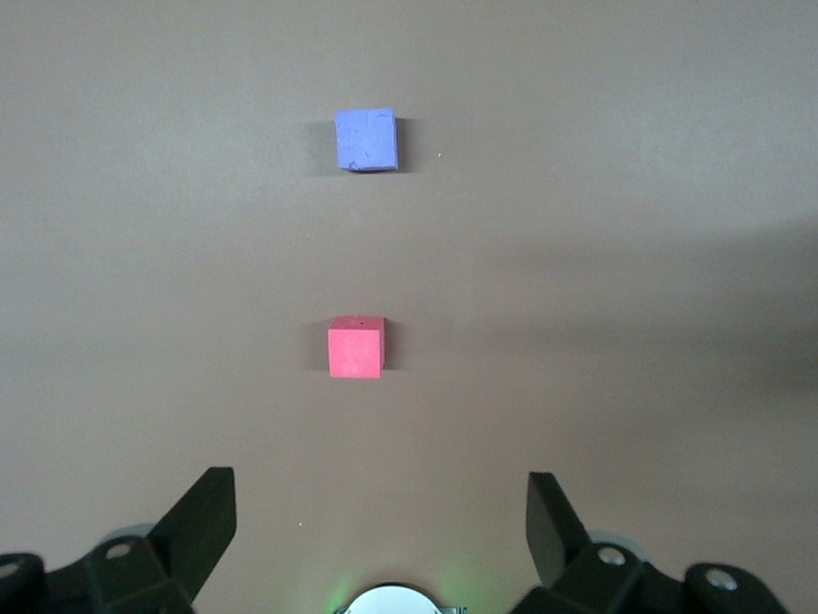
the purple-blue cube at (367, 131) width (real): 2.4 inches.
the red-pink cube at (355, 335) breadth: 2.5 inches.
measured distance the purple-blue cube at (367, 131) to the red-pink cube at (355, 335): 8.8 inches.
